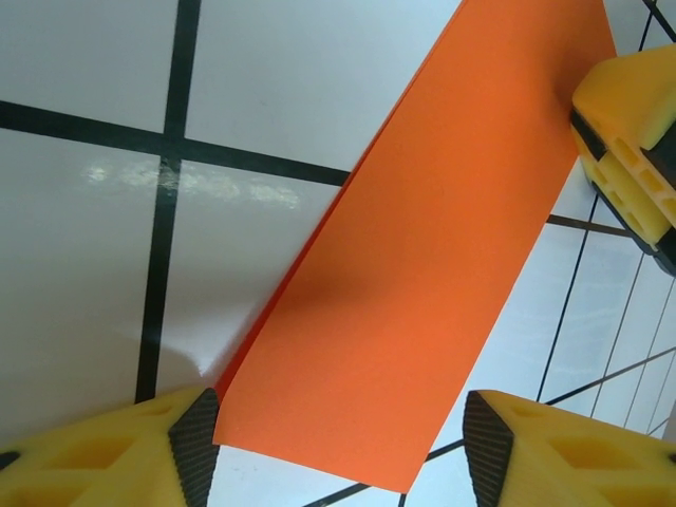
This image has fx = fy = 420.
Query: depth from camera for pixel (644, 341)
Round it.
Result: 33 cm
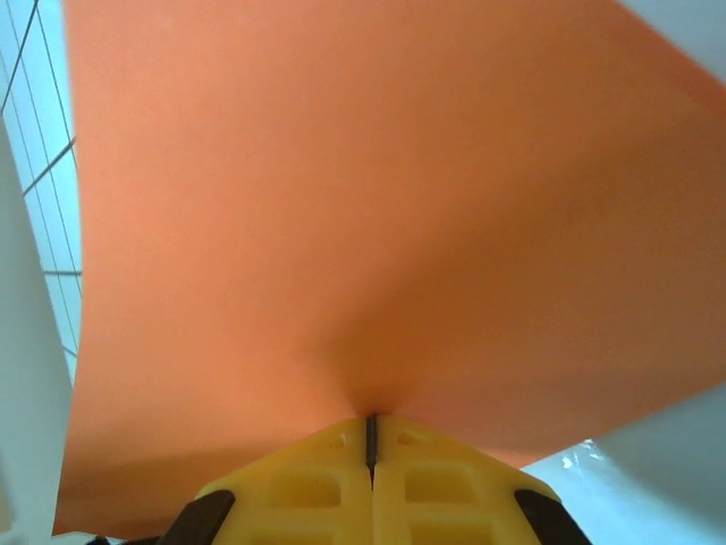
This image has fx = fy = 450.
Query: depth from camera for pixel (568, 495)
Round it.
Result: 10 cm
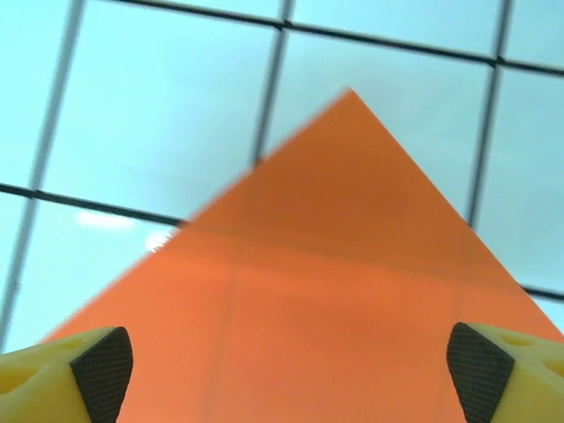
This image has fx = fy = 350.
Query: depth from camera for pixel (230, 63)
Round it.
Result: 16 cm
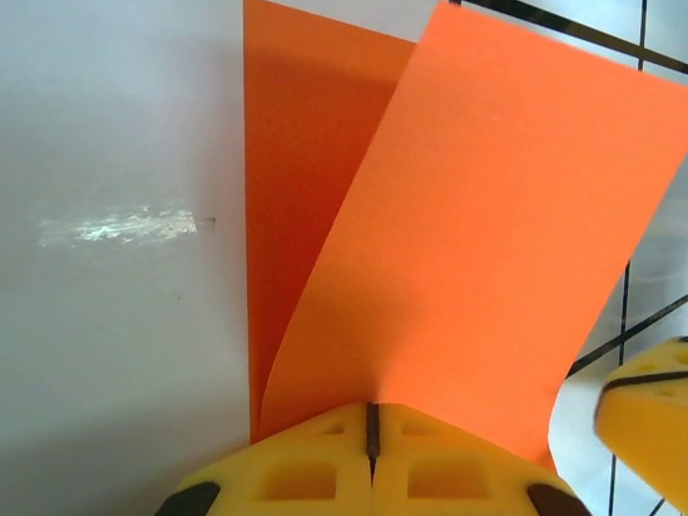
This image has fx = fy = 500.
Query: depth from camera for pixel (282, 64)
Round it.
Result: 8 cm
